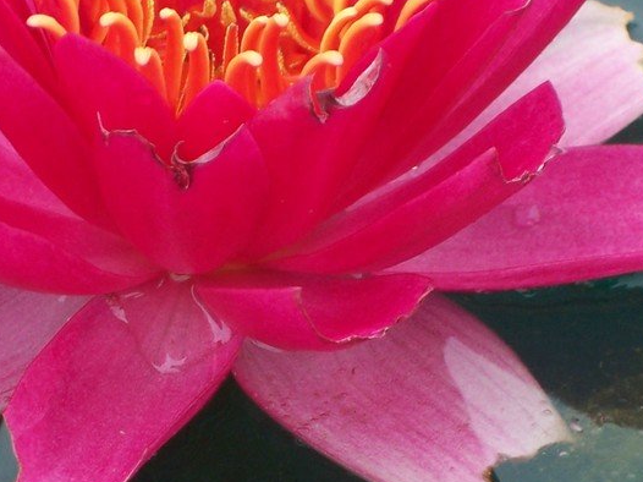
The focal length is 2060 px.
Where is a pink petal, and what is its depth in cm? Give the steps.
Location: (412, 407)
Edges: (236, 376), (564, 432)
Span in pixels = √((564 - 236)² + (432 - 376)²) = 333 px
Real span ≈ 4.7 cm
Distance from the camera = focal length × real span / span in pixels = 2060 × 4.7 / 333 = 29.1 cm
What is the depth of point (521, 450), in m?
0.29
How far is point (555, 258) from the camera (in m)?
0.29
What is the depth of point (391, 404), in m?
0.29
